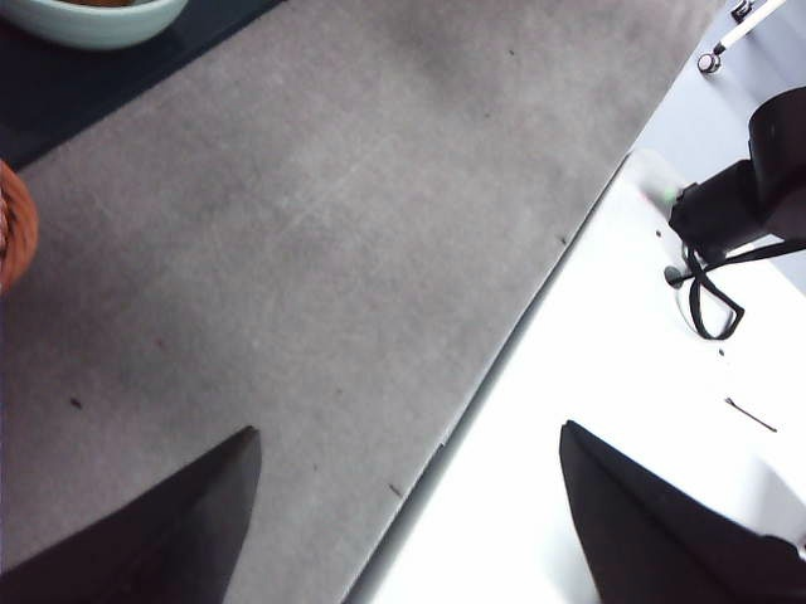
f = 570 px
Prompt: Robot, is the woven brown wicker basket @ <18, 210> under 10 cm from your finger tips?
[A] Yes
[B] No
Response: B

